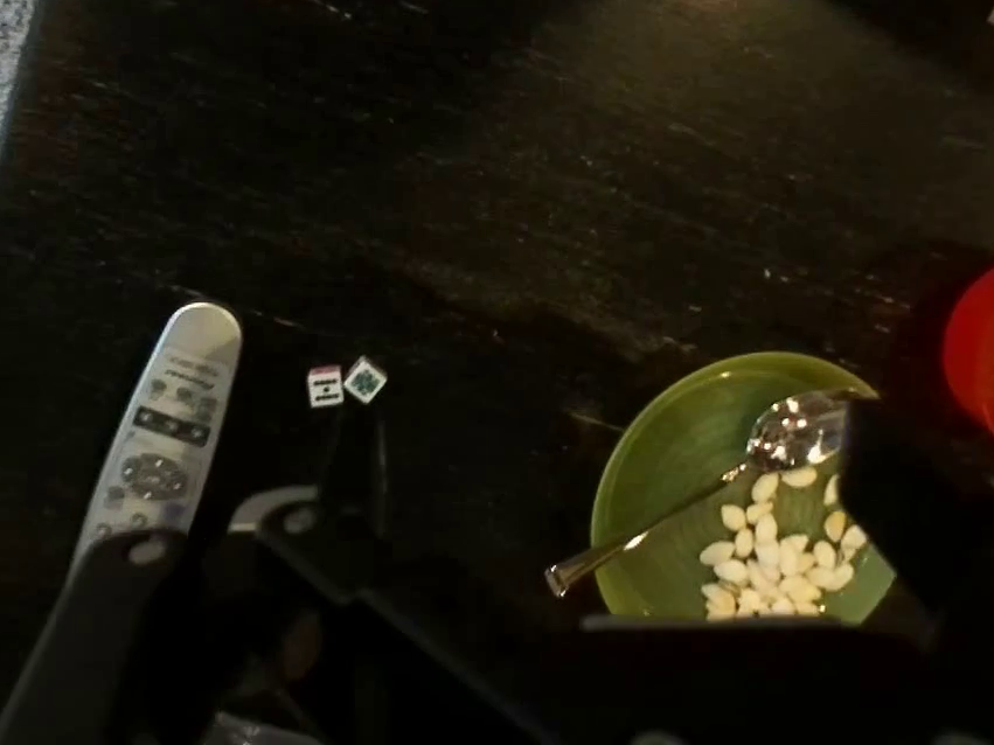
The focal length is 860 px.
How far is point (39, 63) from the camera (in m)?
0.394
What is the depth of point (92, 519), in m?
0.418
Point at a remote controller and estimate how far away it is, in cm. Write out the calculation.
Pixel: (160, 457)
Endpoints: (119, 425), (213, 456)
Span in pixels = √((213 - 119)² + (456 - 425)²) = 99 px
Physical span ≈ 4.6 cm
Depth = focal length × physical span / span in pixels = 860 × 4.6 / 99 = 40.0 cm
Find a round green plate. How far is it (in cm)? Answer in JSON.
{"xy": [679, 448], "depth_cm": 47.1}
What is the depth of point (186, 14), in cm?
39.9
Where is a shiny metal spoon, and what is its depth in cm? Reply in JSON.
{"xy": [799, 425], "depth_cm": 46.0}
